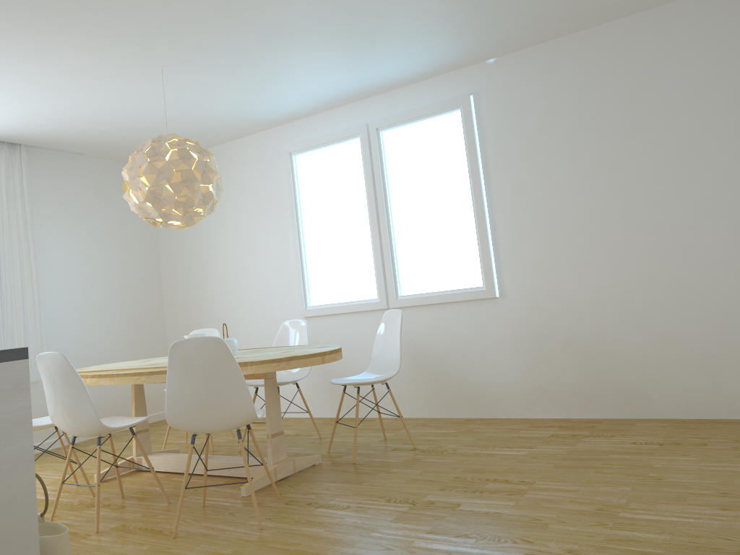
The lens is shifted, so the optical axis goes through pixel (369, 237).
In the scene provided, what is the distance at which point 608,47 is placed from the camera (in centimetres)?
443

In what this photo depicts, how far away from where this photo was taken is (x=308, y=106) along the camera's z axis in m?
5.54

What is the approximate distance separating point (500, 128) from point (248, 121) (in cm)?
230

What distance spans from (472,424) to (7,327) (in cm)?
391

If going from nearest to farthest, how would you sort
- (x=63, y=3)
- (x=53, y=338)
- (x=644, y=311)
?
(x=63, y=3) → (x=644, y=311) → (x=53, y=338)

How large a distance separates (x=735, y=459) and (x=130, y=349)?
533 cm

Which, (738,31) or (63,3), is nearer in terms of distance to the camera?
(63,3)

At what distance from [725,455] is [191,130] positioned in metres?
4.79

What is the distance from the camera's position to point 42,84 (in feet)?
14.4

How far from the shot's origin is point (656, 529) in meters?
2.42

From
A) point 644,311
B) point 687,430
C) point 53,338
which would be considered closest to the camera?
point 687,430

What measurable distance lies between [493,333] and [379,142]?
1829mm

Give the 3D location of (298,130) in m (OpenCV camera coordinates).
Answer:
(-0.66, -0.99, 5.91)

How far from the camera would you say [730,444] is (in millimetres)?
3438

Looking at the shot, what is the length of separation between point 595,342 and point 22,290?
4.70 metres

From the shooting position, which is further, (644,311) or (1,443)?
(644,311)

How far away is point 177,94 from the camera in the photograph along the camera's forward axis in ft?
16.0

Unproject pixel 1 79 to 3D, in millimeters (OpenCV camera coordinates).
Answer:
(-2453, -1046, 4253)

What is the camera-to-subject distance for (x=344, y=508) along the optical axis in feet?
10.1

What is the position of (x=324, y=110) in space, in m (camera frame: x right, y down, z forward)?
(-0.41, -1.13, 5.72)

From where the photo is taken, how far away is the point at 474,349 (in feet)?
16.1

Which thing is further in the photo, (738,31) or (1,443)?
(738,31)

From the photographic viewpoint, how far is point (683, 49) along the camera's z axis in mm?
4175
